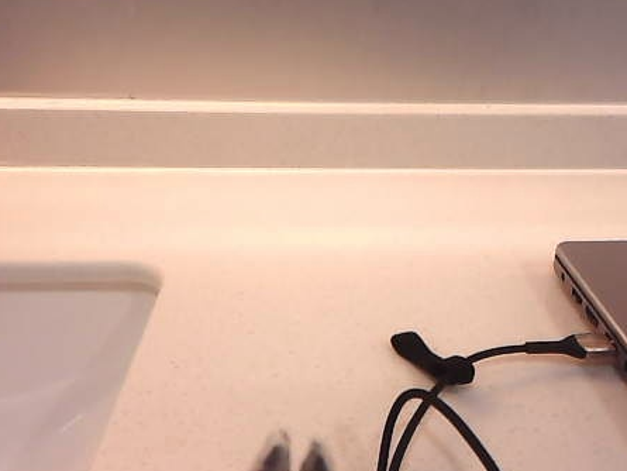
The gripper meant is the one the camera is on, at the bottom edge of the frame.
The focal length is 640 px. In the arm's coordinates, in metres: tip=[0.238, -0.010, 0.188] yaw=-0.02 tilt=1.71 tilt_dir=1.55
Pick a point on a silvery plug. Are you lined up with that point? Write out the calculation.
Silvery plug: at (592, 347)
Where the gripper would land if lowered vertically: below the image
Offset right in the image ~ 0.118 m
Offset up in the image ~ 0.182 m
Image right, in the arm's axes = (cos(yaw), sin(yaw)) = (cos(-0.02), sin(-0.02)) = (1.000, -0.020)
Image up, in the arm's axes = (-sin(yaw), cos(yaw)) = (0.020, 1.000)
Move = offset right * image right + offset up * image up = 0.118 * (1.000, -0.020) + 0.182 * (0.020, 1.000) = (0.122, 0.180) m
Goal = tip + move = (0.238, -0.010) + (0.122, 0.180) = (0.360, 0.170) m
Distance to move = sqrt(0.122**2 + 0.180**2) = 0.217 m
Lined up (within 0.02 m)? 0.217 >= 0.02, so no
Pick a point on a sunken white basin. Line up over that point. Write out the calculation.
Sunken white basin: at (7, 394)
Where the gripper would land if lowered vertically: below the image
Offset right in the image ~ -0.144 m
Offset up in the image ~ 0.158 m
Image right, in the arm's axes = (cos(yaw), sin(yaw)) = (cos(-0.02), sin(-0.02)) = (1.000, -0.020)
Image up, in the arm's axes = (-sin(yaw), cos(yaw)) = (0.020, 1.000)
Move = offset right * image right + offset up * image up = -0.144 * (1.000, -0.020) + 0.158 * (0.020, 1.000) = (-0.141, 0.161) m
Goal = tip + move = (0.238, -0.010) + (-0.141, 0.161) = (0.097, 0.151) m
Distance to move = sqrt((-0.141)**2 + 0.161**2) = 0.214 m
Lined up before the move (within 0.02 m)? 0.214 >= 0.02, so no
